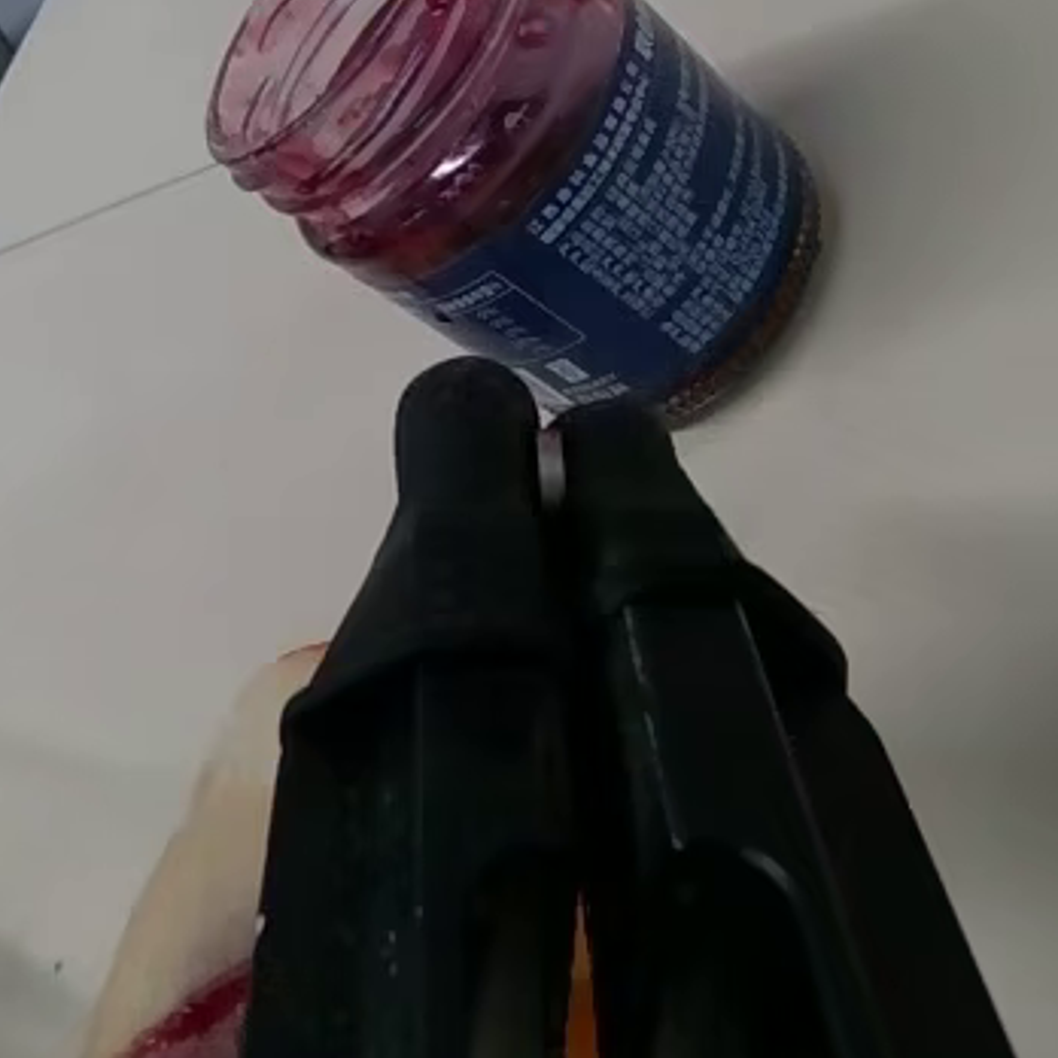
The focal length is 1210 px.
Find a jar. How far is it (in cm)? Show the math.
Position in the image: (478, 126)
Opposite edges: (409, 309), (641, 0)
Apparent size = sqrt((641 - 409)^2 + (309 - 0)^2) = 386 px
True size: about 5.1 cm
Depth = focal length * true size / apparent size = 1210 * 5.1 / 386 = 16.0 cm
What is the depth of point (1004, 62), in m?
0.174
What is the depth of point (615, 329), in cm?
16.7
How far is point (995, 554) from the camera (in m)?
0.140
